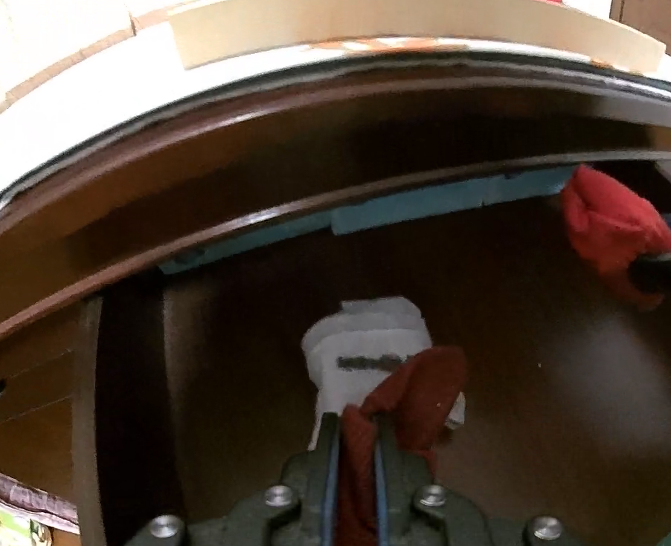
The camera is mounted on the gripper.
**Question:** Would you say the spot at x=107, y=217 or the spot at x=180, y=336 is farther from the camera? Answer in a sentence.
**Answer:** The spot at x=180, y=336 is more distant.

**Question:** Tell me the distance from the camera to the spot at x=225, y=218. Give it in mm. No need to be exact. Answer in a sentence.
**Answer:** The depth is 150 mm.

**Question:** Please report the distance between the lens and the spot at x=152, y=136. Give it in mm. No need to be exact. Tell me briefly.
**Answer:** 105 mm.

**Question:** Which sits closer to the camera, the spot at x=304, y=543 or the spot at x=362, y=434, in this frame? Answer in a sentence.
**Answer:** That's the spot at x=304, y=543.

